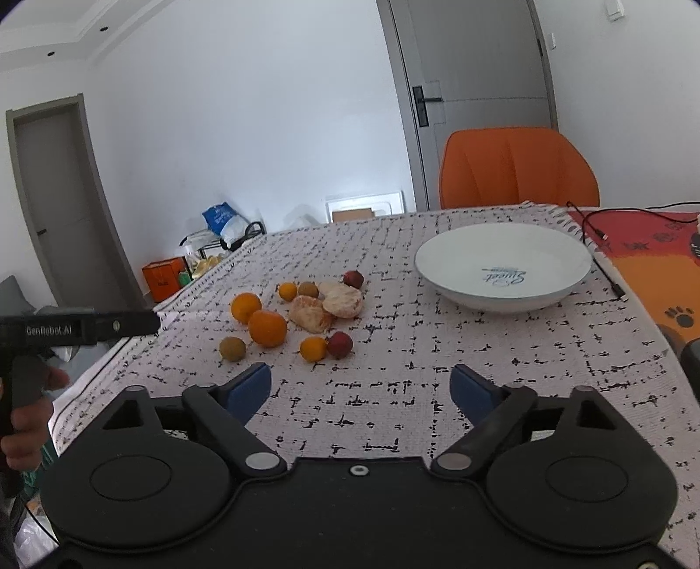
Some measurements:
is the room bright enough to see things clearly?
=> yes, it's fairly well lit
I'd like the distance from the camera to the orange chair at pixel (516, 169). Use centimeters. Format: JSON
=> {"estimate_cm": 81.2}
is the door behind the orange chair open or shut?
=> shut
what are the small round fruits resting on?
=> they're on a table covered with a white cloth that has dark broken lines on it.
Give me the direct distance from point (495, 81) to the empty white bowl at pixel (503, 267). Use centimeters. Format: JSON
=> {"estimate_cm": 159.9}
